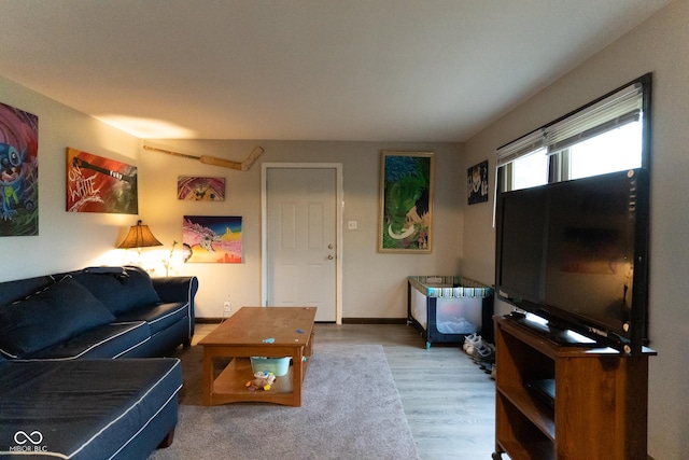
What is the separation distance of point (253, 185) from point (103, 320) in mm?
2096

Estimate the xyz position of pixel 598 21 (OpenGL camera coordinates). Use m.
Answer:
(1.28, 1.06, -1.58)

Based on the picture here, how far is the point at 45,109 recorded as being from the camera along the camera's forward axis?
255 centimetres

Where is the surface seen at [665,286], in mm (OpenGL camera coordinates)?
(1510, -263, -1463)

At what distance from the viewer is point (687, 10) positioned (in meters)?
1.38

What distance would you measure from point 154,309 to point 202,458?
1.54 meters

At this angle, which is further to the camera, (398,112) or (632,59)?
(398,112)

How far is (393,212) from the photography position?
3.89 meters

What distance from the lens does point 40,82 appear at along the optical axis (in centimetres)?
230

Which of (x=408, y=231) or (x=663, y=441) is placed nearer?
(x=663, y=441)

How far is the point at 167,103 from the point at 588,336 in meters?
3.25

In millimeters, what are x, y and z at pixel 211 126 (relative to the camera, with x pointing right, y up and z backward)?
(-1418, 1102, -3320)

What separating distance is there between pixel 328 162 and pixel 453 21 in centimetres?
242

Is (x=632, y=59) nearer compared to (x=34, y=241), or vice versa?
(x=632, y=59)

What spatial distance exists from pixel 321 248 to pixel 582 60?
296 cm

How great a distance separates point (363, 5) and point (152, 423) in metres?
2.25

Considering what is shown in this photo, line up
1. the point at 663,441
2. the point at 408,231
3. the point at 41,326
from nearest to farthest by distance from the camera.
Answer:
the point at 663,441 < the point at 41,326 < the point at 408,231

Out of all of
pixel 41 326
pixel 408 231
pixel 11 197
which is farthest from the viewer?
pixel 408 231

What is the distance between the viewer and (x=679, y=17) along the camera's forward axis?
141 centimetres

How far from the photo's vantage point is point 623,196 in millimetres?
1092

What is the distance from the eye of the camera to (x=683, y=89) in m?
1.40

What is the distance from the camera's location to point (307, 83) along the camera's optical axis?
90.2 inches

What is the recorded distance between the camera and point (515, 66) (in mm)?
2029
